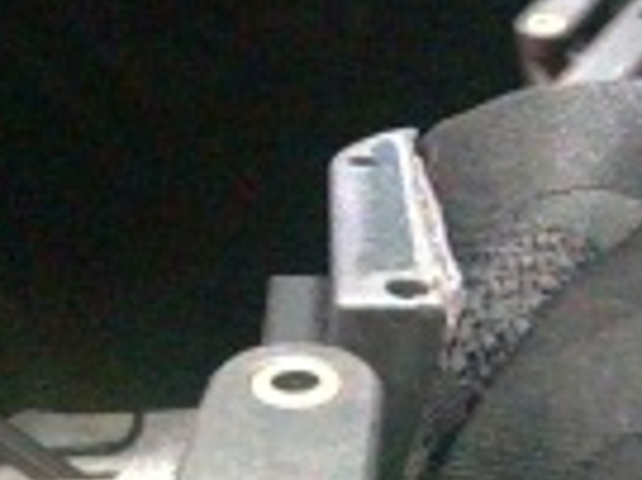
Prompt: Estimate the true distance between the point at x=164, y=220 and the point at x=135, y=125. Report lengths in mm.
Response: Roughly 153 mm.

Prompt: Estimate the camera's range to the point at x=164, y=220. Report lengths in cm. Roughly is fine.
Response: Close to 155 cm.

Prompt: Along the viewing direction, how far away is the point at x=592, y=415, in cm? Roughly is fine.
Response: Looks like 8 cm.

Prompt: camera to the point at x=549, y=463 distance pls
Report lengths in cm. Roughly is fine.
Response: The camera is 8 cm from the point at x=549, y=463.

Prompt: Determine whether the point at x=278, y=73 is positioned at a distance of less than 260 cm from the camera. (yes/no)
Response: yes

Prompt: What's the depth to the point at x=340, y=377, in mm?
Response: It's roughly 83 mm from the lens.

